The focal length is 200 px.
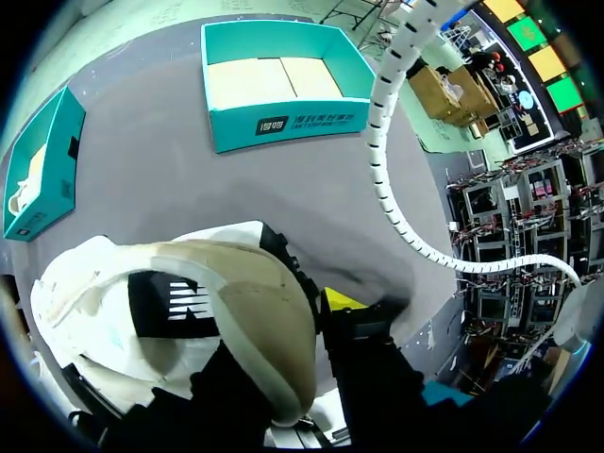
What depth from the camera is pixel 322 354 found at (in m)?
0.37

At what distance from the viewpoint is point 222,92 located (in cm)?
37.4

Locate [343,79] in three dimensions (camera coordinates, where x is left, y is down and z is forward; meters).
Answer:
(-0.102, -0.384, 0.458)

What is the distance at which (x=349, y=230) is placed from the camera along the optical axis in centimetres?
43.5

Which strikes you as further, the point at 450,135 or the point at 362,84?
the point at 450,135

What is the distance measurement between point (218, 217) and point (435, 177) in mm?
2127

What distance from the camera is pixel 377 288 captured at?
1.442 ft

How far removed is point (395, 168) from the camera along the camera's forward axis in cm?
51.8

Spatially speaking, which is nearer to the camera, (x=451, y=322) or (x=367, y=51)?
(x=451, y=322)

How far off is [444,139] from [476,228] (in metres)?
1.26

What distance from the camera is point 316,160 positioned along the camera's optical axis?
43.3 cm

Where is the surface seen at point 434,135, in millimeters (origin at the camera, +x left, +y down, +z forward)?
(-1551, -989, 1916)

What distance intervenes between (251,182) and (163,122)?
26.1 cm

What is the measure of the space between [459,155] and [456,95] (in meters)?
0.85

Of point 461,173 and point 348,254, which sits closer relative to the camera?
point 348,254

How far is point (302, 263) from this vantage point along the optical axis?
0.39 meters

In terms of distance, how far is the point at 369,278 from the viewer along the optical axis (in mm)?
435

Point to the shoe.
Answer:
[190,302]
